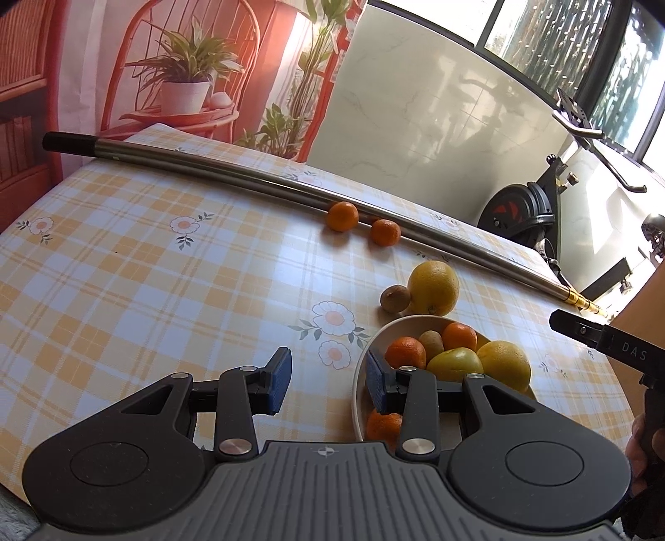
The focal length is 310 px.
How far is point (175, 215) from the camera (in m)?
0.296
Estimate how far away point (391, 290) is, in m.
0.289
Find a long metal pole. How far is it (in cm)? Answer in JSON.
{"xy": [266, 183], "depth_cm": 37.1}
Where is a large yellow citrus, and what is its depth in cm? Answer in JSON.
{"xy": [432, 287], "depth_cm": 28.1}
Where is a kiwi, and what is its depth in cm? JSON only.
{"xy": [395, 298], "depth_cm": 28.5}
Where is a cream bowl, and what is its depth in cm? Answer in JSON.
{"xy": [376, 339], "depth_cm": 22.8}
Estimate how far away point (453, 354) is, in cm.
21.9
